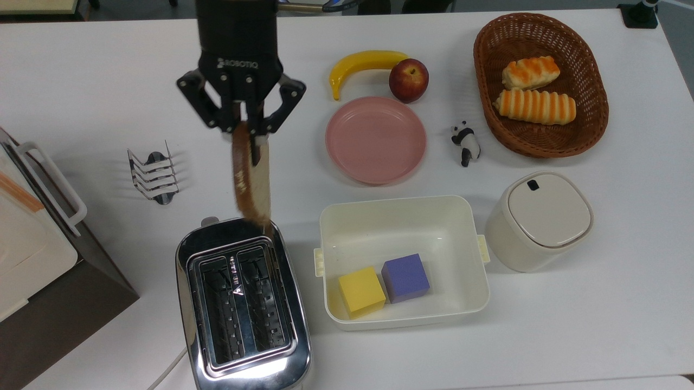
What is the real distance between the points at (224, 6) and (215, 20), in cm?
1.5
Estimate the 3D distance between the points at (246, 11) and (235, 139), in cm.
14.2
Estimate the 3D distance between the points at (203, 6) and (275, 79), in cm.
9.2
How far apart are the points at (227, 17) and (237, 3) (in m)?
0.04
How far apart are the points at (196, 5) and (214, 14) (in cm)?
2.7
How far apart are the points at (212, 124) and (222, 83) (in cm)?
5.2
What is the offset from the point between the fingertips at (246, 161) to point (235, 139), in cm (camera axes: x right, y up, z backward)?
-0.7, 2.2, 2.5
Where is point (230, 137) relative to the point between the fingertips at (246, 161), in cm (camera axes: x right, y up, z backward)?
-1.4, 2.4, 2.2
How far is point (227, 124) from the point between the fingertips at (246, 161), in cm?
5.2
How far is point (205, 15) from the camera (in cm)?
43.2
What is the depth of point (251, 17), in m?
0.43
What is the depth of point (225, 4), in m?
0.45
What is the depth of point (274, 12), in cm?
45.9
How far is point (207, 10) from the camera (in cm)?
42.9
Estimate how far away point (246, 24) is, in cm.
43.2
